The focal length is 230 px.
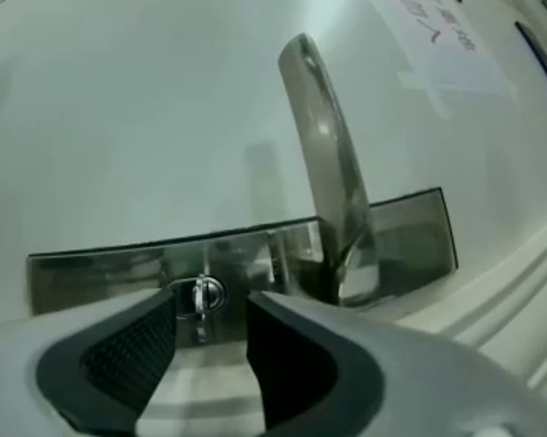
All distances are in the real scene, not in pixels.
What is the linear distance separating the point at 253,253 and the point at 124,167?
0.106 metres

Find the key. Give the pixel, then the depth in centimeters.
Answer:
(203, 295), 13.0 centimeters

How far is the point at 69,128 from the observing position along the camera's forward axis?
0.128 meters

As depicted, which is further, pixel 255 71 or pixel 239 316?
pixel 255 71

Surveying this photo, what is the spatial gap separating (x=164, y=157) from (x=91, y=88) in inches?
3.99

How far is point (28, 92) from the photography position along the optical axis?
0.118m

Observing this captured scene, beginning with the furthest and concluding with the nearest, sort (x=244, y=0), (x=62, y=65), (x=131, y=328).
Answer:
(x=244, y=0), (x=62, y=65), (x=131, y=328)

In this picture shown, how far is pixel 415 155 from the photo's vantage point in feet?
0.610

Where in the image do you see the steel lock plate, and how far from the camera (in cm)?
(89,275), 12.0 cm

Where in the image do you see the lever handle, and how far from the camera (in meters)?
[320, 147], 0.101 meters

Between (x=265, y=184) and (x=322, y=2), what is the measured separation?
0.739 ft

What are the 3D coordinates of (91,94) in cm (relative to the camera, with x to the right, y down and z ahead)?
(-14.9, -10.0, 13.4)

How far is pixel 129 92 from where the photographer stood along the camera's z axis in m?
0.141

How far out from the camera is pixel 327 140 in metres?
0.099

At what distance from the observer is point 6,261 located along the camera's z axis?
0.107 meters

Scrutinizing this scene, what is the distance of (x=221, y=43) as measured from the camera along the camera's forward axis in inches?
6.40

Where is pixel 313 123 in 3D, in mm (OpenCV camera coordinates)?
(20, -42, 101)

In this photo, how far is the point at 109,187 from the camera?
5.21 inches

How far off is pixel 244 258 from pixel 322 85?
0.104m

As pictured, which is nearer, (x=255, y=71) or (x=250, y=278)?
(x=250, y=278)
